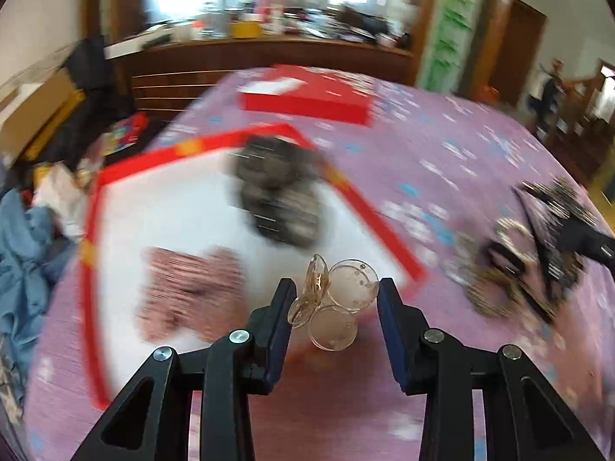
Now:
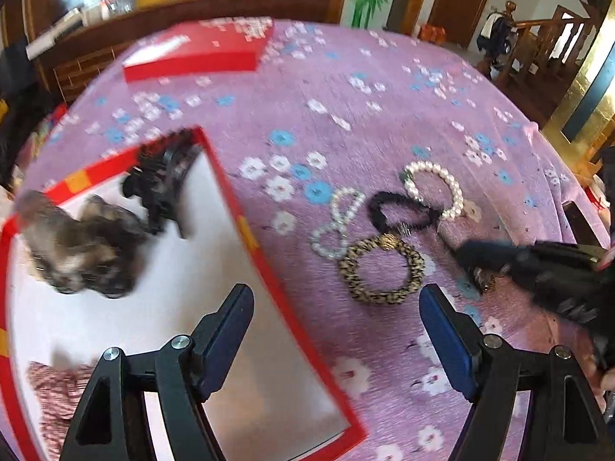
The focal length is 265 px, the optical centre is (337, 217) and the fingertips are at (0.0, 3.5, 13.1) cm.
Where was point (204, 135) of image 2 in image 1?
[345, 175]
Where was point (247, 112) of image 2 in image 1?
[373, 161]
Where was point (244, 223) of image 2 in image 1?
[402, 252]
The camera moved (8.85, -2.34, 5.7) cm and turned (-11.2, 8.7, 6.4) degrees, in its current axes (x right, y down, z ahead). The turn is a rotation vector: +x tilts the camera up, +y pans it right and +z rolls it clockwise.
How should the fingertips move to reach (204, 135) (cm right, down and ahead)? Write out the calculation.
In image 1: (345, 175)
Lens distortion: too large to triangulate
Depth by eye ≈ 20.3 cm
Right of the camera ≈ -11.7 cm
Down from the camera ≈ -7.2 cm
From the fingertips = (right, down, depth) - fingertips = (-11.7, -7.2, 20.3) - (0.0, 3.5, 13.1) = (-11.7, -10.7, 7.2) cm
Between the fingers? no
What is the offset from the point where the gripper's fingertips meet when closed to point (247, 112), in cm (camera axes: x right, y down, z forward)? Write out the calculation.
In image 1: (373, 161)
Lens distortion: too large to triangulate
Depth by eye ≈ 27.3 cm
Right of the camera ≈ -10.2 cm
Down from the camera ≈ -12.0 cm
From the fingertips = (right, down, depth) - fingertips = (-10.2, -12.0, 27.3) - (0.0, 3.5, 13.1) = (-10.2, -15.5, 14.2) cm
Between the fingers? no
